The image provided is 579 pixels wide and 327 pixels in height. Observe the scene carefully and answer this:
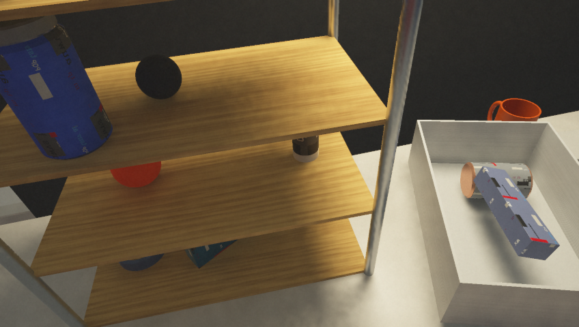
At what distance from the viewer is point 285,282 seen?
61.2 cm

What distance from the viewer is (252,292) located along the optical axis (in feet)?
1.973

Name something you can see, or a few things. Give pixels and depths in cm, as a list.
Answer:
- jar (50, 88): 33.1 cm
- ball (158, 76): 43.1 cm
- box (515, 214): 55.5 cm

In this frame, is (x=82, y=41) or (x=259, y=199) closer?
(x=259, y=199)

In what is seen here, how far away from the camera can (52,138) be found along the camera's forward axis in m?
0.359

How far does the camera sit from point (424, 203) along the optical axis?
2.202 feet

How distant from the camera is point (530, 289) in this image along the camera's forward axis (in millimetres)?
464

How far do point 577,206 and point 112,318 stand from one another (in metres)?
0.822

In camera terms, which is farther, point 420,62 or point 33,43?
point 420,62

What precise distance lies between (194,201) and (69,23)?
1.850 ft

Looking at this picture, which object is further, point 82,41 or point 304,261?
point 82,41

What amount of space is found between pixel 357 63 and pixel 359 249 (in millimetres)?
585

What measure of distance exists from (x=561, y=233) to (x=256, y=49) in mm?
648

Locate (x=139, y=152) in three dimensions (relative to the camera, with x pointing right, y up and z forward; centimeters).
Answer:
(-16.5, 1.2, 38.8)

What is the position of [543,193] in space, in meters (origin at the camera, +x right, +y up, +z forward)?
(0.521, -0.062, 0.725)

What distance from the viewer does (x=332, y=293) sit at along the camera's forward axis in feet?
1.964

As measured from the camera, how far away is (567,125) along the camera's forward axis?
89.8 cm

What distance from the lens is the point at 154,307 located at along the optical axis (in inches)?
23.31
